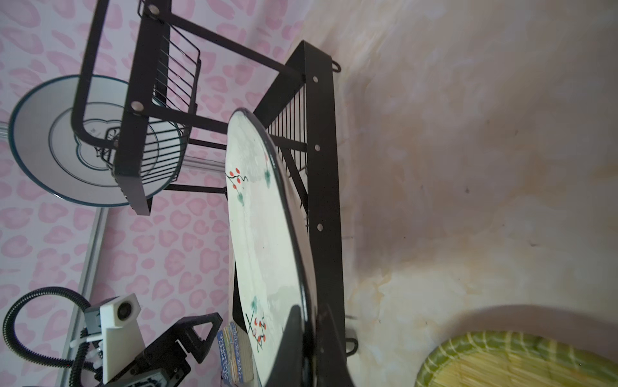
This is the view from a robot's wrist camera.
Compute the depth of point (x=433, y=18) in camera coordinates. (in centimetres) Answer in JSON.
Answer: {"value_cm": 22}
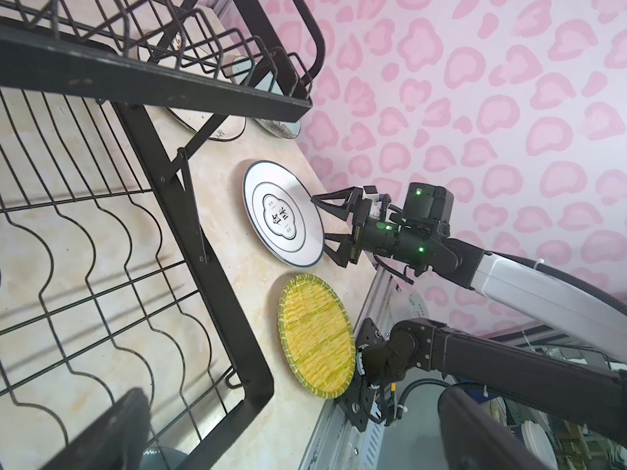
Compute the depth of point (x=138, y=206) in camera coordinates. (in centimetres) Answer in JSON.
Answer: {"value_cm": 34}
